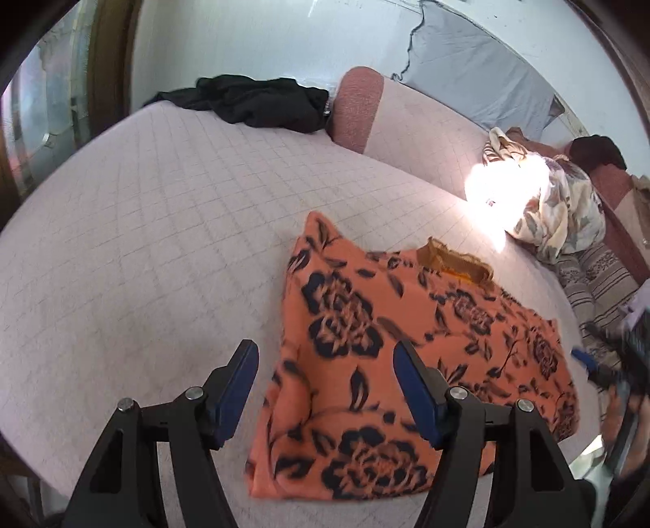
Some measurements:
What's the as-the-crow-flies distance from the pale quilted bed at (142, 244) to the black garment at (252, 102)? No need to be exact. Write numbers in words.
forty centimetres
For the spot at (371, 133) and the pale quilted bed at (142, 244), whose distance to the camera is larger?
the spot at (371, 133)
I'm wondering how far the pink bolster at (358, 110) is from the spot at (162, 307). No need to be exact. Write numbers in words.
fifty-nine centimetres
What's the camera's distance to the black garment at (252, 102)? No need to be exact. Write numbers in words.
forty-one centimetres
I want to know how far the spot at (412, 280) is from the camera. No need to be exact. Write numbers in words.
twenty-seven centimetres
